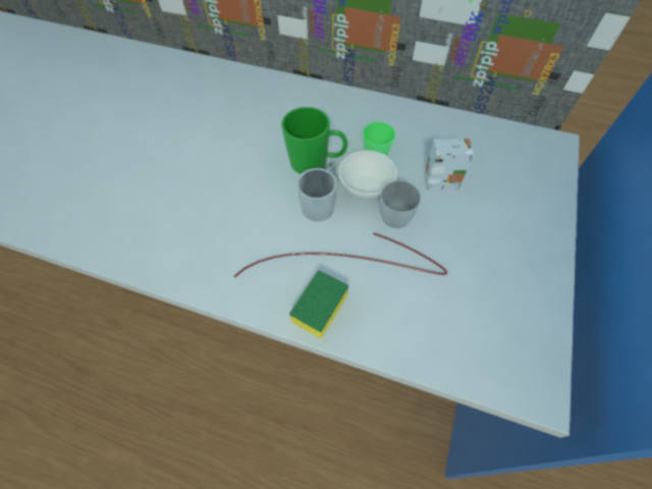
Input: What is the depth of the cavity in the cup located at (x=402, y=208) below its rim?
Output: About 55 mm
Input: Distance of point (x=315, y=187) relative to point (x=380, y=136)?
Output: About 194 mm
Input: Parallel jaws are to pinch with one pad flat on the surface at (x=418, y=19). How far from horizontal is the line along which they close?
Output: About 0 degrees
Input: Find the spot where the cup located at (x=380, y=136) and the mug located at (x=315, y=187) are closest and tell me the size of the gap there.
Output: About 85 mm
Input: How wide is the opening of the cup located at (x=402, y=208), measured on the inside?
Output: About 68 mm
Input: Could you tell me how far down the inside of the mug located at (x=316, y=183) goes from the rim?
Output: About 70 mm
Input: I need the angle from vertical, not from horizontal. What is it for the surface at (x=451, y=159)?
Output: About 2 degrees
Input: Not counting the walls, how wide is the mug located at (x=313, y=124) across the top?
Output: About 81 mm
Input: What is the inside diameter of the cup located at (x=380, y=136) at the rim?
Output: About 63 mm
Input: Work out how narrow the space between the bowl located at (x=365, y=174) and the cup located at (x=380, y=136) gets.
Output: About 7 mm
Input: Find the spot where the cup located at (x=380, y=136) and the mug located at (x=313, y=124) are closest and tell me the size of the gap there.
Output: About 38 mm
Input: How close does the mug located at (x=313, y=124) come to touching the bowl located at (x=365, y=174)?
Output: About 11 mm
